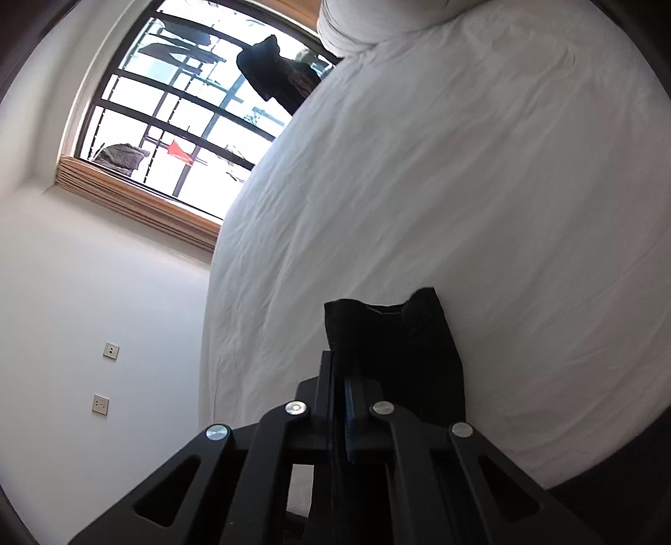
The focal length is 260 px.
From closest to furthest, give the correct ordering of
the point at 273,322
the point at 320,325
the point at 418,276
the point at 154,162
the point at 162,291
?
the point at 418,276 < the point at 320,325 < the point at 273,322 < the point at 162,291 < the point at 154,162

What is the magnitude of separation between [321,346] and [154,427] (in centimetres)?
112.4

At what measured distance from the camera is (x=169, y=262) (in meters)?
1.618

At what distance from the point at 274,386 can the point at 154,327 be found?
131.7 centimetres

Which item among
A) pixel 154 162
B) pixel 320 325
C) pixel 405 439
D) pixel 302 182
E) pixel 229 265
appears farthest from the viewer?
pixel 154 162

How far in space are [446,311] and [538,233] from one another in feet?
0.269

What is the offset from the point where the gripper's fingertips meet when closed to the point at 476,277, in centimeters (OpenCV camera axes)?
(9.0, -4.5, 2.0)

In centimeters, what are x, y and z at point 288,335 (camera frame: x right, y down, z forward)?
(-5.5, 5.3, 29.8)

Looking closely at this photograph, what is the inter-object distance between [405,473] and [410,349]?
10.5 cm

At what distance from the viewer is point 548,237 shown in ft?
0.377

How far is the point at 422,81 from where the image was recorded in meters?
0.276

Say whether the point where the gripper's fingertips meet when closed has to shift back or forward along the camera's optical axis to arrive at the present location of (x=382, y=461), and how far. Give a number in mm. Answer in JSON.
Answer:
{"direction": "back", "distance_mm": 67}

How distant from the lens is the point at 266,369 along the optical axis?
12.23 inches

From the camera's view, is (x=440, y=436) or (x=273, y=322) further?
(x=273, y=322)

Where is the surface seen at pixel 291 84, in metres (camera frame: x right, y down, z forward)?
(-0.276, -1.286, 1.212)

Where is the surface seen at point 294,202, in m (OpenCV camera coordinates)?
(-0.075, -0.160, 0.446)

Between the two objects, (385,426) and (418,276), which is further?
(418,276)

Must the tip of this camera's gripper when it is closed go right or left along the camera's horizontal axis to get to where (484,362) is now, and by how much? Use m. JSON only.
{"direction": "right", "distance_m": 0.085}

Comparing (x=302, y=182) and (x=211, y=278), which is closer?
(x=302, y=182)

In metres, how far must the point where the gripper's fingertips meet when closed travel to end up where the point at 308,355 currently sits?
0.133

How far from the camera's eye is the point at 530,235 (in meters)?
0.126

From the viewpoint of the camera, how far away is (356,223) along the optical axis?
27.3 cm

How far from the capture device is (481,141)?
17.4 centimetres

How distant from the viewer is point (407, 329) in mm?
157

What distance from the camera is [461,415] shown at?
0.122 m

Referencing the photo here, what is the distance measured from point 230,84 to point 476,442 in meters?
3.021

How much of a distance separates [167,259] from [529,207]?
203.8 cm
